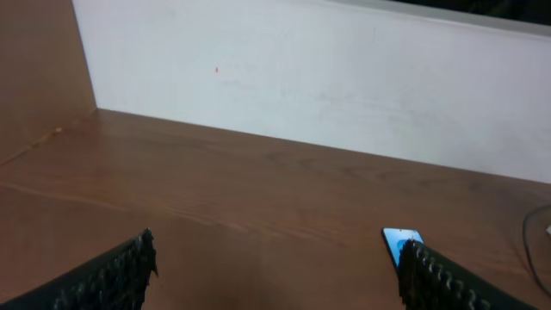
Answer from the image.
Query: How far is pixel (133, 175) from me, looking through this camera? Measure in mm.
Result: ~581 mm
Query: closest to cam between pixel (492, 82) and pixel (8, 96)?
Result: pixel (8, 96)
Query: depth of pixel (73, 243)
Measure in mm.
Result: ~432 mm
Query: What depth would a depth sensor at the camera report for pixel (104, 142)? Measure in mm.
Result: ~661 mm
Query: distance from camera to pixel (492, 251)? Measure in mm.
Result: ~545 mm
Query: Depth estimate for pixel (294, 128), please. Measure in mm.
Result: ~777 mm
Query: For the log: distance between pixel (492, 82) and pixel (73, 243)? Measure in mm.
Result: ~926 mm
